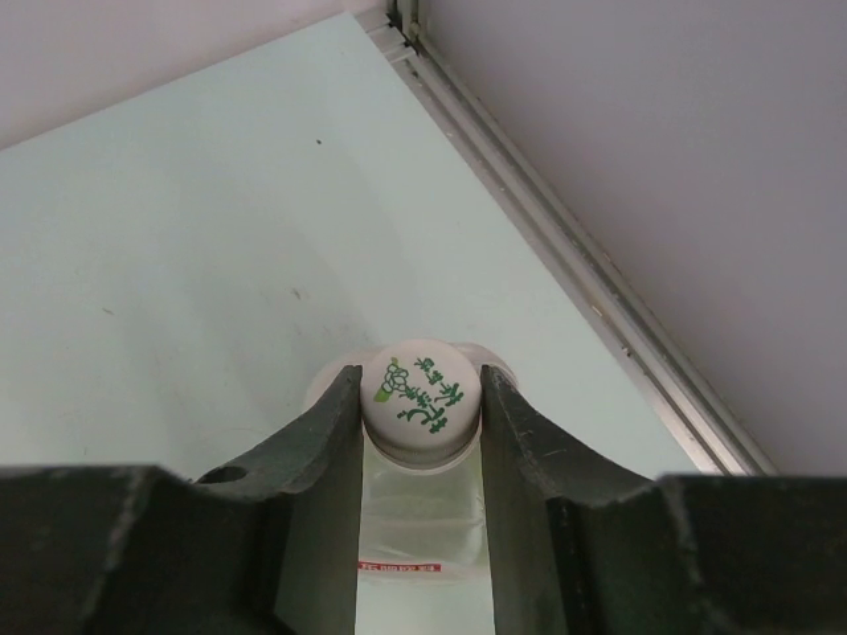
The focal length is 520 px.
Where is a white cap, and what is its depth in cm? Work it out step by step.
Position in the image: (421, 390)
Opposite edges: (421, 340), (421, 468)
Apparent span = 468 - 340 = 128 px
Actual span ≈ 3.2 cm
Depth = focal length × actual span / apparent span = 520 × 3.2 / 128 = 13.0 cm
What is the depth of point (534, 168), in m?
0.457
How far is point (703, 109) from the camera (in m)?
0.296
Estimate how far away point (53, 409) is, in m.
0.348
